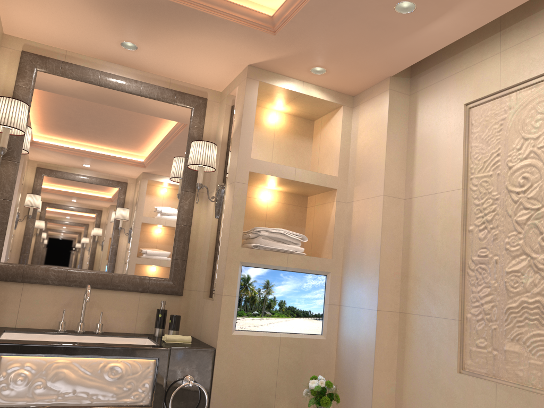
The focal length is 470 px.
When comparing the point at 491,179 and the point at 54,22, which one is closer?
the point at 491,179

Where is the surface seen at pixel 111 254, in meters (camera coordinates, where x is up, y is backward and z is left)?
(-0.30, -2.82, 0.96)

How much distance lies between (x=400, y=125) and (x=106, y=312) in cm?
206

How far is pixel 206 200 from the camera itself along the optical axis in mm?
3126

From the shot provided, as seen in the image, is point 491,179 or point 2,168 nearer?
point 491,179

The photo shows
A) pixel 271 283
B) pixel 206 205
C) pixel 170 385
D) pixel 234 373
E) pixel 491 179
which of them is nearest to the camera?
pixel 491 179

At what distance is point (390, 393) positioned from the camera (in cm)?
253

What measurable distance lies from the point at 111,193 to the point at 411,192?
178cm

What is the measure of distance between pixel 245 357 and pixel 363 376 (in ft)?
2.14

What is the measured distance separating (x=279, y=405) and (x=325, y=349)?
42cm

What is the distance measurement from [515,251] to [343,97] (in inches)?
59.0

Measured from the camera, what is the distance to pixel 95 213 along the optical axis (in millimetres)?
2806

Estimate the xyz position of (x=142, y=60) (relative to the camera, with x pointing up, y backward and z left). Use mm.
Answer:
(882, -2903, 797)

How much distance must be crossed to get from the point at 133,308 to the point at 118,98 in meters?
1.30

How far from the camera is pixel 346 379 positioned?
2705 millimetres

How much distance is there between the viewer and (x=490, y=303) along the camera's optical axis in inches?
83.6

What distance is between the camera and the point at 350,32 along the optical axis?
2366 millimetres

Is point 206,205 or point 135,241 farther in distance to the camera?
point 206,205

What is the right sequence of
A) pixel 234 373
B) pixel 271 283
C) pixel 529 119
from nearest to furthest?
pixel 529 119
pixel 234 373
pixel 271 283

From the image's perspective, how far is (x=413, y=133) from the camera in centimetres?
275

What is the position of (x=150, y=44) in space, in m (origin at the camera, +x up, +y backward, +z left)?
(0.91, -2.69, 0.69)

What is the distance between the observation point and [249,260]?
2.68 meters

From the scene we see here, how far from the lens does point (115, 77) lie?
2.93m
